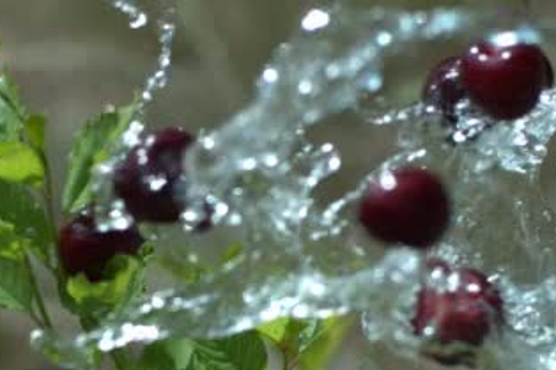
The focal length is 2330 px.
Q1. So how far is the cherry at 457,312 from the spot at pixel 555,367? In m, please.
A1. About 0.043 m.

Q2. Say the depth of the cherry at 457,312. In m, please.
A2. That's 0.550 m.

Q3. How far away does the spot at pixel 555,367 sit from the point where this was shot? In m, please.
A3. That's 0.580 m.

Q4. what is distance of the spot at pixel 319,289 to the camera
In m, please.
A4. The camera is 0.558 m from the spot at pixel 319,289.

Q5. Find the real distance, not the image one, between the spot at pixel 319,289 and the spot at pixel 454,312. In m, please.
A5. About 0.033 m, straight-line.

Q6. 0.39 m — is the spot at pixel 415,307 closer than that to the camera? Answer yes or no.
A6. No

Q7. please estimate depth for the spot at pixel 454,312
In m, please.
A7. Around 0.550 m.

